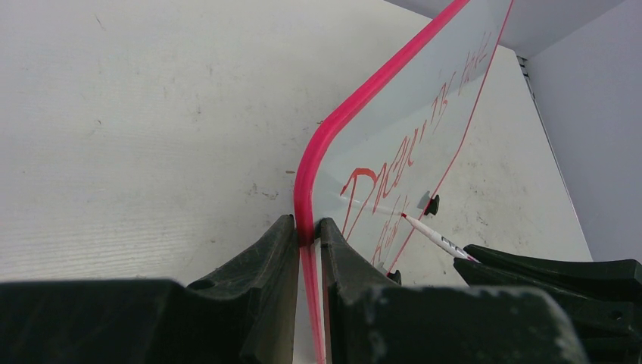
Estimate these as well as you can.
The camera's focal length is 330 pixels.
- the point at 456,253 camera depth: 29.9 cm.
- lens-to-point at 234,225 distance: 34.7 cm.
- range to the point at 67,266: 26.7 cm.
